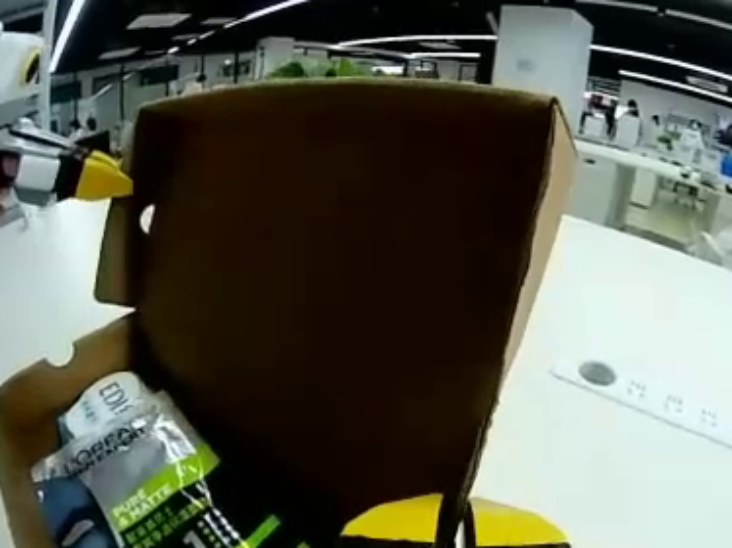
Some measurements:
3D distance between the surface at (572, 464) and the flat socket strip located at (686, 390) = 19 cm
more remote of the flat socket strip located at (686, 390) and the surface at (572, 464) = the flat socket strip located at (686, 390)
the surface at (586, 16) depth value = 425 cm
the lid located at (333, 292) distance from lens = 15 cm
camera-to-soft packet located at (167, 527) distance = 16 cm
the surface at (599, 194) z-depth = 260 cm
